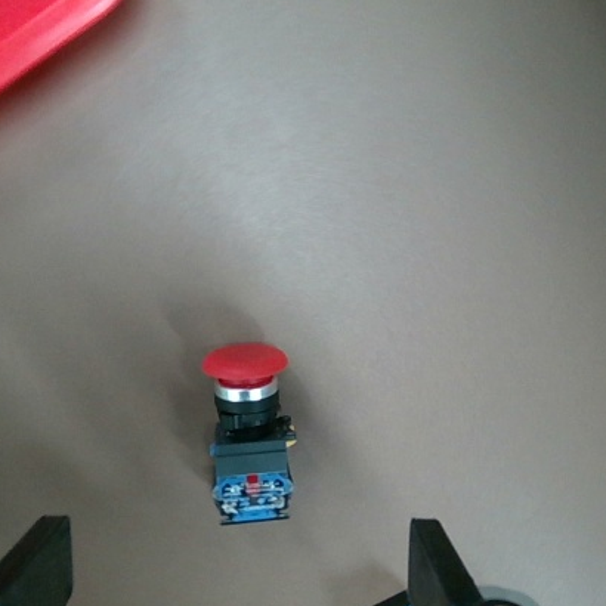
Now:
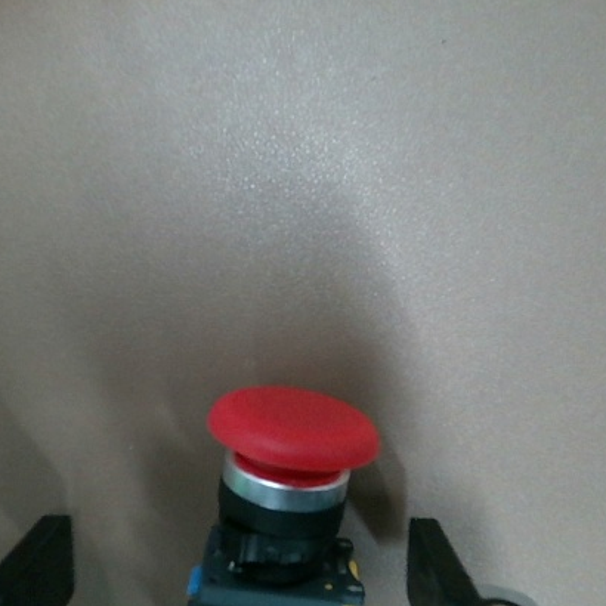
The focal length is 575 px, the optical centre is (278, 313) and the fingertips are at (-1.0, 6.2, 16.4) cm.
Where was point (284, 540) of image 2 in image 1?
[250, 415]
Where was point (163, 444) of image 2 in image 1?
[178, 386]
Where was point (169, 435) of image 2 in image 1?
[181, 381]
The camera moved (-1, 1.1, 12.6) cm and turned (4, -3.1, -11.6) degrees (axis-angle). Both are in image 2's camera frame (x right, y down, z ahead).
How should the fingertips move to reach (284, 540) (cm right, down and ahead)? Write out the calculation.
Match in image 1: (250, 415)
Lens distortion: small
With the camera's turn undone = (250, 415) rotated by (-4, 3.1, 11.6) degrees = (256, 452)
Shift in y = 452 - 540 = -88 px
Pixels from centre = 452 - 313 = 139 px
Depth = (focal length * move down - pixels from centre * move ahead) / shift = (575 * 1.1 - 139 * 12.6) / (-88) = (632.5 - 1751.4) / (-88) = -1118.9 / (-88) = 12.7 cm
Right of the camera = (x - centre x) * depth / focal length = (284 - 278) * 12.7 / 575 = 0.1 cm
Down from the camera = (y - centre y) * depth / focal length = (540 - 313) * 12.7 / 575 = 5.0 cm
Offset = (right, down, depth) - fingertips = (0.1, 5.0, 12.7) - (-1.0, 6.2, 16.4) = (1.1, -1.2, -3.7) cm
Between the fingers? maybe
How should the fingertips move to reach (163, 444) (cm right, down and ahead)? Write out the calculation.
Match in image 1: (178, 386)
Lens distortion: small
With the camera's turn undone = (178, 386) rotated by (-4, 3.1, 11.6) degrees = (192, 408)
Shift in y = 408 - 444 = -36 px
Pixels from centre = 408 - 313 = 95 px
Depth = (focal length * move down - pixels from centre * move ahead) / shift = (575 * 1.1 - 95 * 12.6) / (-36) = (632.5 - 1197) / (-36) = -564.5 / (-36) = 15.7 cm
Right of the camera = (x - centre x) * depth / focal length = (163 - 278) * 15.7 / 575 = -3.1 cm
Down from the camera = (y - centre y) * depth / focal length = (444 - 313) * 15.7 / 575 = 3.6 cm
Offset = (right, down, depth) - fingertips = (-3.1, 3.6, 15.7) - (-1.0, 6.2, 16.4) = (-2.1, -2.6, -0.7) cm
Between the fingers? no
